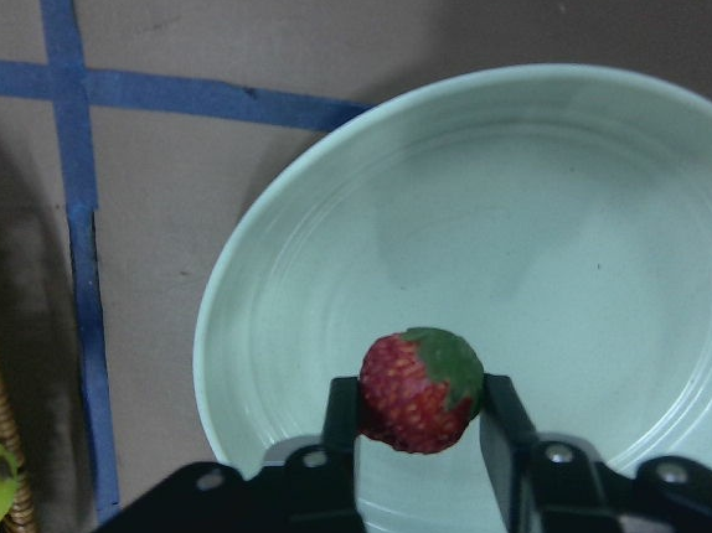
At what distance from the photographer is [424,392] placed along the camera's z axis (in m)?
0.138

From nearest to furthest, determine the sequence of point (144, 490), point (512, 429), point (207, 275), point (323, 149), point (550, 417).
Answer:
1. point (512, 429)
2. point (323, 149)
3. point (207, 275)
4. point (550, 417)
5. point (144, 490)

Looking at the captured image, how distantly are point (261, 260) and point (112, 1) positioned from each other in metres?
0.079

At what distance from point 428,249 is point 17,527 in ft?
0.526

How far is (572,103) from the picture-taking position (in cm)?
14.9

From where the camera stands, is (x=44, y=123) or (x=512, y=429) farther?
(x=44, y=123)

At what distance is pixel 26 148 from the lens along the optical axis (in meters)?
0.174

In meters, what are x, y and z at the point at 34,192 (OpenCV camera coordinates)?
(-0.097, -0.022, 0.180)

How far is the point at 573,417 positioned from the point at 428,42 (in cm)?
14.3

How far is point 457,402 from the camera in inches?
5.50

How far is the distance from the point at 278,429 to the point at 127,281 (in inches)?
2.80

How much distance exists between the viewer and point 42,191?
0.589 ft

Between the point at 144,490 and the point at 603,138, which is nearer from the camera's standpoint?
the point at 603,138

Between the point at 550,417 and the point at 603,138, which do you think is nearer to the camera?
the point at 603,138

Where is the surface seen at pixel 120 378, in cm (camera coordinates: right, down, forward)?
(-8.4, 4.0, 21.2)

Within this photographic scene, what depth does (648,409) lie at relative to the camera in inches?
8.25

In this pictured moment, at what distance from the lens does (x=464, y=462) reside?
222 mm

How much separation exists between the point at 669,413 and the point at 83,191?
0.701 ft

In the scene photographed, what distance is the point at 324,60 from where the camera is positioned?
0.162 meters

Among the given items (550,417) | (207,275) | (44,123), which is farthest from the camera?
(550,417)

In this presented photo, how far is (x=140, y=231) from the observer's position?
18.5 cm

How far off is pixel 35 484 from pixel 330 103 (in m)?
0.193

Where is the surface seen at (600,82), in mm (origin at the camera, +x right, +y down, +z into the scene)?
(61, -46, 142)
